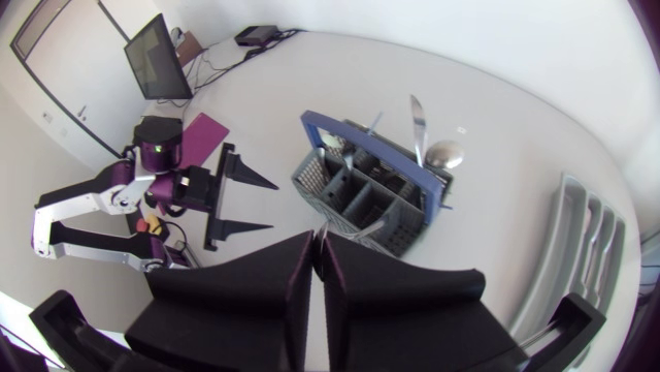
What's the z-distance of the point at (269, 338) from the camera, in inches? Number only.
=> 1.3
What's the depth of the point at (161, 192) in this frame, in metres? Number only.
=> 0.284
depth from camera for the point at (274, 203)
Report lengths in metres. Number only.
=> 0.515
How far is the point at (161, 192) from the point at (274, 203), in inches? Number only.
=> 10.5
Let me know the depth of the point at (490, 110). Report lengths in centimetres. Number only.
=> 46.4
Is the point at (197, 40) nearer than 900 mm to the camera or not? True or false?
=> False.
